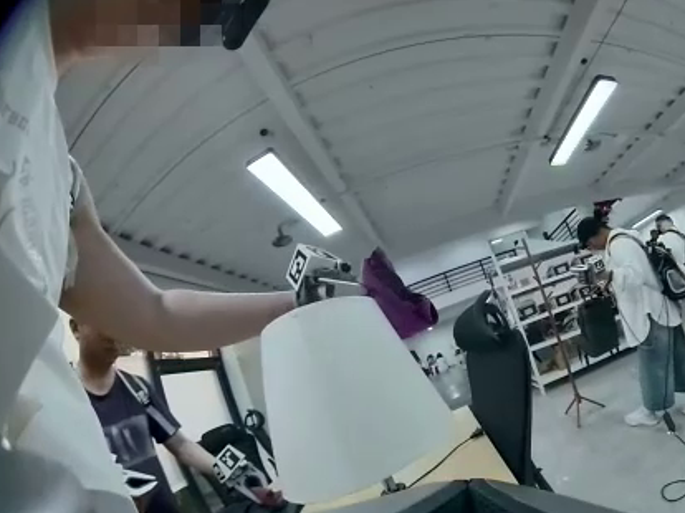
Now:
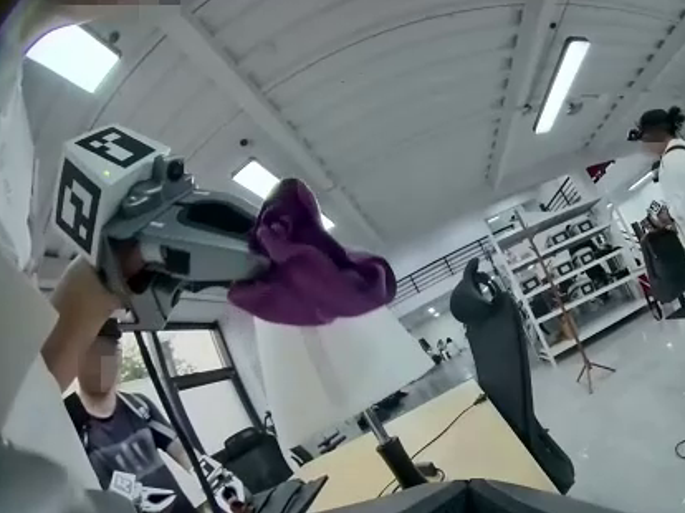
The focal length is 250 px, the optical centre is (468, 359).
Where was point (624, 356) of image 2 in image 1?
[615, 392]
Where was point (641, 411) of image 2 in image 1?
[628, 450]
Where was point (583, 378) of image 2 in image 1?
[572, 410]
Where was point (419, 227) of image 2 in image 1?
[424, 242]
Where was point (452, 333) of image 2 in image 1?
[443, 348]
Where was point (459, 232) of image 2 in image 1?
[461, 250]
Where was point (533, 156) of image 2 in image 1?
[545, 186]
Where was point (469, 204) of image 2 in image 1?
[475, 225]
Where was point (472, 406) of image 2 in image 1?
[468, 440]
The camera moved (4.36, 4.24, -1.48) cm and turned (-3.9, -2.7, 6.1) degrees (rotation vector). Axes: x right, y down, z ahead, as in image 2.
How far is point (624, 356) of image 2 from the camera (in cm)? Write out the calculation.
In image 1: (615, 392)
Lens distortion: too large to triangulate
Depth ≈ 233.5 cm
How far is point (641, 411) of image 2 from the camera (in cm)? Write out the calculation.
In image 1: (628, 450)
Lens distortion: too large to triangulate
Depth ≈ 144.3 cm
